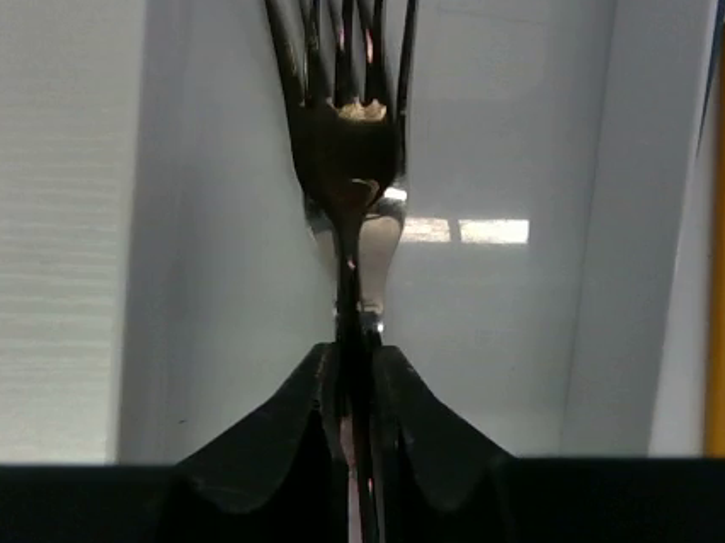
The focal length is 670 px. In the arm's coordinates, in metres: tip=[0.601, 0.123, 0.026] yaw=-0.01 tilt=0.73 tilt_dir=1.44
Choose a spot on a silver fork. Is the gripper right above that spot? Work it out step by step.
Silver fork: pixel (356, 148)
Spot straight below the gripper: (353, 358)
Gap right in the picture ≈ 0.001 m
Gap up in the picture ≈ 0.045 m
Picture right, in the arm's axes = (cos(yaw), sin(yaw)) = (cos(-0.01), sin(-0.01)) = (1.000, -0.010)
Picture up, in the arm's axes = (-sin(yaw), cos(yaw)) = (0.010, 1.000)
Move = gap right * picture right + gap up * picture up = 0.001 * (1.000, -0.010) + 0.045 * (0.010, 1.000) = (0.001, 0.045) m
Goal = tip + move = (0.601, 0.123) + (0.001, 0.045) = (0.602, 0.168) m
Distance to move = sqrt(0.001^2 + 0.045^2) = 0.045 m
Lined up (within 0.02 m)? 0.045 >= 0.02, so no
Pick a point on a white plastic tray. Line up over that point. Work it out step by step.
White plastic tray: pixel (645, 165)
Spot straight below the gripper: (353, 358)
Gap right in the picture ≈ 0.070 m
Gap up in the picture ≈ 0.042 m
Picture right, in the arm's axes = (cos(yaw), sin(yaw)) = (cos(-0.01), sin(-0.01)) = (1.000, -0.010)
Picture up, in the arm's axes = (-sin(yaw), cos(yaw)) = (0.010, 1.000)
Move = gap right * picture right + gap up * picture up = 0.070 * (1.000, -0.010) + 0.042 * (0.010, 1.000) = (0.070, 0.041) m
Goal = tip + move = (0.601, 0.123) + (0.070, 0.041) = (0.671, 0.164) m
Distance to move = sqrt(0.070^2 + 0.041^2) = 0.081 m
Already lined up (within 0.02 m)? 0.081 >= 0.02, so no
